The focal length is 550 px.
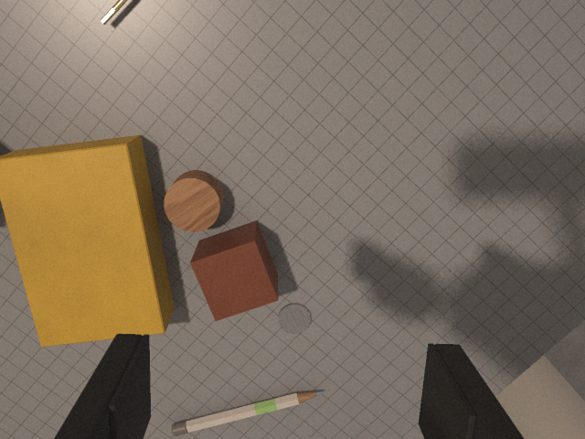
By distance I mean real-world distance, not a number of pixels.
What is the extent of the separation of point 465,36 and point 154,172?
0.657 ft

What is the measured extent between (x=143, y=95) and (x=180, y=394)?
0.204 m

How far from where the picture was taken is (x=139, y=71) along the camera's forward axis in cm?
32.0

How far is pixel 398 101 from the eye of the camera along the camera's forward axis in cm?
33.0

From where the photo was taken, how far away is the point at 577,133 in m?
0.338

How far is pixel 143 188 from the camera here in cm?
32.0

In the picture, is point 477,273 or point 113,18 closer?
point 113,18

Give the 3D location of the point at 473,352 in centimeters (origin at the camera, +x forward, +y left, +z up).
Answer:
(38.1, -12.3, -9.1)

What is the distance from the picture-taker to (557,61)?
0.326 metres

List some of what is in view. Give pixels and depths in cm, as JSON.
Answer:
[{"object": "cylinder", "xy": [194, 201], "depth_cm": 32.1}, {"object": "box", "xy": [86, 239], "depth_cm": 31.3}, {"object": "cube", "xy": [235, 271], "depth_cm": 31.6}, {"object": "pencil", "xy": [241, 412], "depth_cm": 38.0}, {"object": "coin", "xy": [294, 318], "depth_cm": 36.7}]

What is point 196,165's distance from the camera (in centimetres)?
33.7

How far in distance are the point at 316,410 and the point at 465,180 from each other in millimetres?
188

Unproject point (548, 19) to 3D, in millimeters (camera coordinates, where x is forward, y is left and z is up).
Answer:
(319, -146, 114)

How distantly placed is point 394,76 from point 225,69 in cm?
9.9

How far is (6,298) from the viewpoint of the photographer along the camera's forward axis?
359mm

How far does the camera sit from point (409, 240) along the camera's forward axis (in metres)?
0.355

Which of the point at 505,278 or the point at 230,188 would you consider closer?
the point at 230,188
